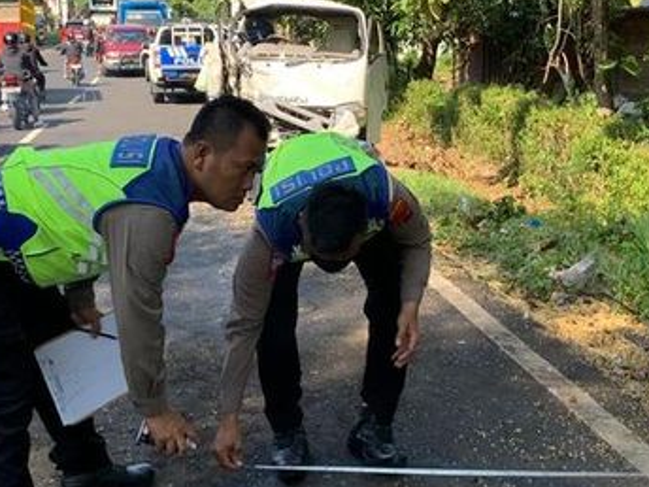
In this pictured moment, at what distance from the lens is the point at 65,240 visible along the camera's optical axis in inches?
102

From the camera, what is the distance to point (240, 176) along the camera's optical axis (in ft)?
8.51

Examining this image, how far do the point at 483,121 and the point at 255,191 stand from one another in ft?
30.3

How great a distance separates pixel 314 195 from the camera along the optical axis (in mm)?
2817

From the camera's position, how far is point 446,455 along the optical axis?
12.6 feet

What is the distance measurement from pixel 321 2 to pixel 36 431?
1123 cm

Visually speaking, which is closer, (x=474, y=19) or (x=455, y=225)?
(x=455, y=225)

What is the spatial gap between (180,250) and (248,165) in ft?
16.5

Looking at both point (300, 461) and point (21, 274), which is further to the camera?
point (300, 461)

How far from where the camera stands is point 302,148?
3210mm

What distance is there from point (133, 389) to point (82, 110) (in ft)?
63.5

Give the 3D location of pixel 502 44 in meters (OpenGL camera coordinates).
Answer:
(2.70, 3.02, -15.77)

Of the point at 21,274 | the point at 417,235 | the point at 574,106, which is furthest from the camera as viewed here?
the point at 574,106

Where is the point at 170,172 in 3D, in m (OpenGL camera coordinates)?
(-0.38, 0.17, -2.55)

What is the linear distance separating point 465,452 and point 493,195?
687 cm

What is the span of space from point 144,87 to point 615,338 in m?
25.7

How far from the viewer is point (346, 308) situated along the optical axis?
589 centimetres

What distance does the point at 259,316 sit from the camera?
3132mm

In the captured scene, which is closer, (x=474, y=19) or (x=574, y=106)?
(x=574, y=106)

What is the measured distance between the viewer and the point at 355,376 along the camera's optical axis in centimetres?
469

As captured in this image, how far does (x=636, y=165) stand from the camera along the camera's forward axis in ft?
25.6

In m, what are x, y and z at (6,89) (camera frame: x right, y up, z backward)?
(-4.94, 2.39, -16.01)

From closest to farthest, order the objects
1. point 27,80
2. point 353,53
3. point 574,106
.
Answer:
point 574,106, point 353,53, point 27,80
